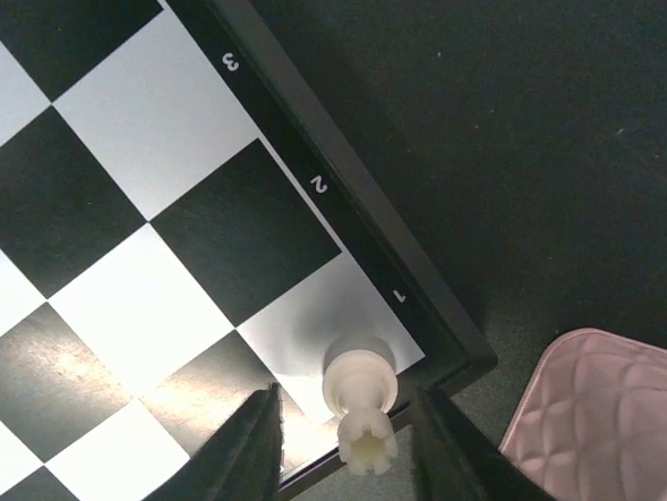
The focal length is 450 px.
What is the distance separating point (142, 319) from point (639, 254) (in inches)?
5.12

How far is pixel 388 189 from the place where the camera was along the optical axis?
0.114 meters

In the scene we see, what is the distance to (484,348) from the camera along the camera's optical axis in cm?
10.8

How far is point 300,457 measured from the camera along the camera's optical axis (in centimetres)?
11.3

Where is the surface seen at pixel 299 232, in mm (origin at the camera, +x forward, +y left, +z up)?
(101, 8, 4)

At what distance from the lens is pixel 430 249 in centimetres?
11.8

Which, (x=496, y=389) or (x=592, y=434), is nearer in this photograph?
(x=592, y=434)

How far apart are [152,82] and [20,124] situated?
0.099 feet

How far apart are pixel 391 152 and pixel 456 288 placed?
0.041 metres

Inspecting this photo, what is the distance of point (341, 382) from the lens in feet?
0.319

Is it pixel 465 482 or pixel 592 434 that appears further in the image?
pixel 592 434

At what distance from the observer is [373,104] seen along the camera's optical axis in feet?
0.361

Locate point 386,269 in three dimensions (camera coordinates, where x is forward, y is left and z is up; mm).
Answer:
(103, -12, -4)

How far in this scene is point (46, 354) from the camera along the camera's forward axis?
106mm

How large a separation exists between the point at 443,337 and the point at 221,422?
0.059 metres

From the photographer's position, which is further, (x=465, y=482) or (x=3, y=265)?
(x=3, y=265)

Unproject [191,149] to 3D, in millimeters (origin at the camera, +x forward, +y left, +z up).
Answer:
(97, 31, 22)

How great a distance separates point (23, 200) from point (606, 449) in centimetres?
13.8

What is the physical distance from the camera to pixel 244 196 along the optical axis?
0.324ft

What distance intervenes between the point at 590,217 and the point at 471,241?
32 millimetres

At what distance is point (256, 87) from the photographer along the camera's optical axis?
9.4 cm

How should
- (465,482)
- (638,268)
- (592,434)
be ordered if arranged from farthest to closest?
(638,268) → (592,434) → (465,482)

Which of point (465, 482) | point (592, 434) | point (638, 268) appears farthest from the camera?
point (638, 268)
